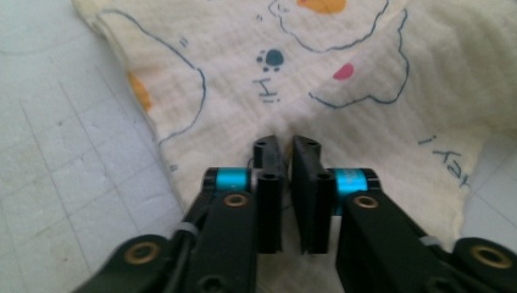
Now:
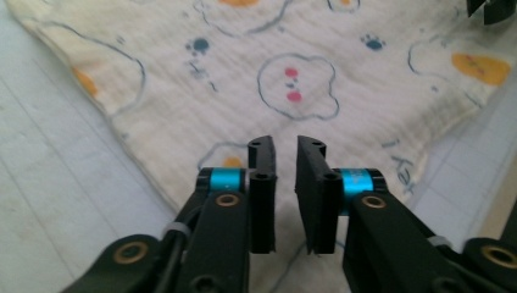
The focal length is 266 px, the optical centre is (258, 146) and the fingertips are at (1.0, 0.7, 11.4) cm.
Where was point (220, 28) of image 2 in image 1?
[298, 40]
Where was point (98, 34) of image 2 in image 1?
[161, 31]
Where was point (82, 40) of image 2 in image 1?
[144, 37]
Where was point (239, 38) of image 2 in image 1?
[320, 55]
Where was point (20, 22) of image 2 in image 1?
[85, 21]
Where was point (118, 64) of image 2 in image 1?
[178, 72]
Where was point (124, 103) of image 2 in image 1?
[179, 125]
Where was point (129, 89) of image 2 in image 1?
[186, 108]
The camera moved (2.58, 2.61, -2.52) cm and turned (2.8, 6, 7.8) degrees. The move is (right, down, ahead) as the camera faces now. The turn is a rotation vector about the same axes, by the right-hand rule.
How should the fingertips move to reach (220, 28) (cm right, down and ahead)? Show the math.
Match in image 1: (298, 40)
Lens distortion: small
Corrected for the turn = (298, 40) rotated by (-2.8, -6, -7.8) degrees = (256, 53)
Disparity in x = 256 - 220 = 36 px
Pixels from centre = 256 - 258 = -2 px
Depth = (focal length * move right - pixels from centre * move ahead) / disparity = (266 * 2.58 - (-2) * (-2.52)) / 36 = (686.28 - 5.04) / 36 = 681.24 / 36 = 18.9 cm
Right of the camera = (x - centre x) * depth / focal length = (220 - 258) * 18.9 / 266 = -2.7 cm
Down from the camera = (y - centre y) * depth / focal length = (28 - 146) * 18.9 / 266 = -8.4 cm
Offset = (right, down, depth) - fingertips = (-2.7, -8.4, 18.9) - (1.0, 0.7, 11.4) = (-3.7, -9.1, 7.5) cm
Would the fingertips close on that exact spot? no
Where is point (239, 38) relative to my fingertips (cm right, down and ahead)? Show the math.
Match in image 1: (320, 55)
Lens distortion: small
Corrected for the turn = (320, 55) rotated by (-2.8, -6, -7.8) degrees = (279, 65)
Disparity in x = 279 - 239 = 40 px
Pixels from centre = 279 - 258 = 21 px
Depth = (focal length * move right - pixels from centre * move ahead) / disparity = (266 * 2.58 - 21 * (-2.52)) / 40 = (686.28 - (-52.92)) / 40 = 739.2 / 40 = 18.5 cm
Right of the camera = (x - centre x) * depth / focal length = (239 - 258) * 18.5 / 266 = -1.3 cm
Down from the camera = (y - centre y) * depth / focal length = (38 - 146) * 18.5 / 266 = -7.5 cm
Offset = (right, down, depth) - fingertips = (-1.3, -7.5, 18.5) - (1.0, 0.7, 11.4) = (-2.3, -8.2, 7.1) cm
Would the fingertips close on that exact spot? no
